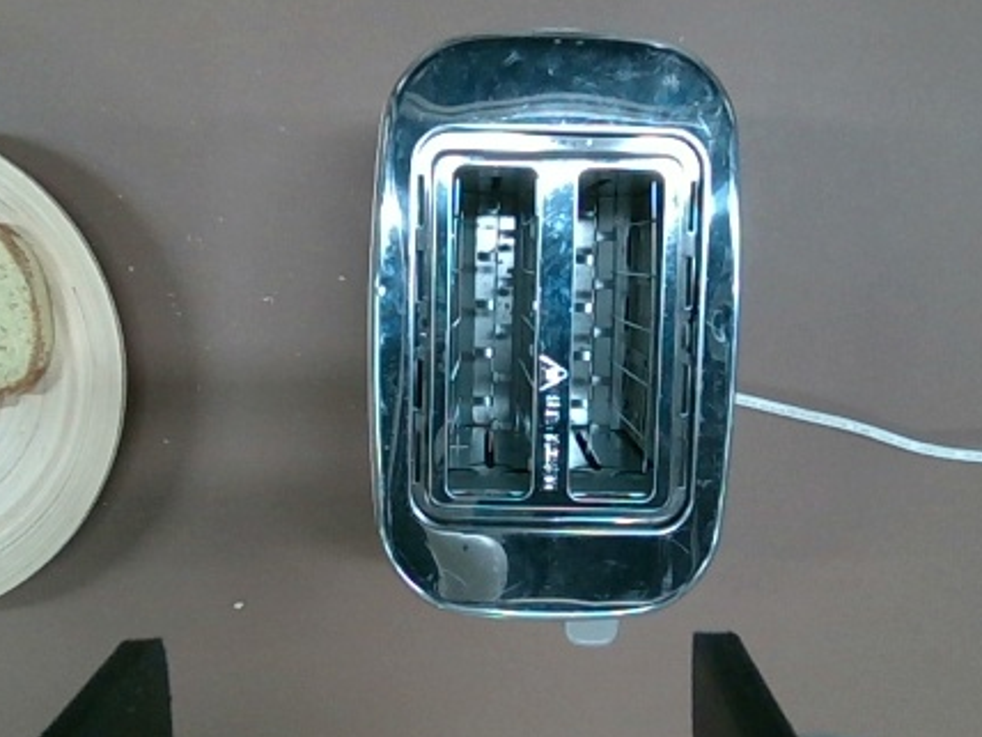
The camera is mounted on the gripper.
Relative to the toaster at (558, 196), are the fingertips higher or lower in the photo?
The fingertips are lower in the photo.
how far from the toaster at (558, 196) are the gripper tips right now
I estimate 236 millimeters.
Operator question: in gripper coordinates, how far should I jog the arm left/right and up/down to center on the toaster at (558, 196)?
Go 41 millimeters to the right and 90 millimeters up.
